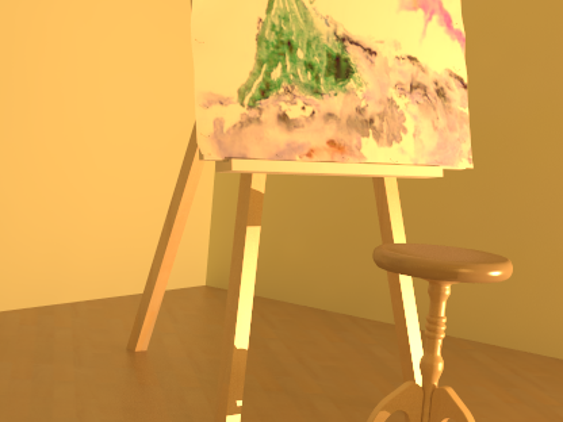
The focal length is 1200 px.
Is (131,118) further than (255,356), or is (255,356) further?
(131,118)

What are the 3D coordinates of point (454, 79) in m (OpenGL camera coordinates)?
(0.52, 0.40, -3.71)

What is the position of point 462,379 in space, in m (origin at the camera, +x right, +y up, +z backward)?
(0.61, -0.58, -4.15)

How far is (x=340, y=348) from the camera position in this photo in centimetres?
447

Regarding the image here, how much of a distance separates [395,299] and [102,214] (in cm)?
177

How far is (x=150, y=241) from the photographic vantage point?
17.2 feet

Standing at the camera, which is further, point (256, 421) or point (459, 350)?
point (459, 350)

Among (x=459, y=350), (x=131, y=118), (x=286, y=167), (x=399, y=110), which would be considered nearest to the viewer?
(x=286, y=167)

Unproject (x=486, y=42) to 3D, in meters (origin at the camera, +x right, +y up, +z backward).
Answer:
(0.80, 0.66, -4.79)

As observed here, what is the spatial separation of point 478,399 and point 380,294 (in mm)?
1260

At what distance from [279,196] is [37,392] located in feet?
7.01

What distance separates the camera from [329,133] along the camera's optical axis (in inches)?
132

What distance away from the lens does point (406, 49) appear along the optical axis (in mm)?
3581

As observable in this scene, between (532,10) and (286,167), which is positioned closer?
(286,167)

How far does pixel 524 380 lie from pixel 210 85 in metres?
1.78

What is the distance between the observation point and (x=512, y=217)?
15.6 feet

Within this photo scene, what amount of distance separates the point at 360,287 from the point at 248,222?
2013 millimetres

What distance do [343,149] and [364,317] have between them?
189cm

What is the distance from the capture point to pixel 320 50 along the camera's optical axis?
11.0 feet

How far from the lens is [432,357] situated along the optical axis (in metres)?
3.08

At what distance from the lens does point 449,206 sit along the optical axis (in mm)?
4903

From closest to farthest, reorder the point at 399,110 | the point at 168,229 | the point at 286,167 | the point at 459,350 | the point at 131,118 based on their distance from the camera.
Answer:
the point at 286,167 → the point at 399,110 → the point at 168,229 → the point at 459,350 → the point at 131,118

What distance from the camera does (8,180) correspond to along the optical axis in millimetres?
4514
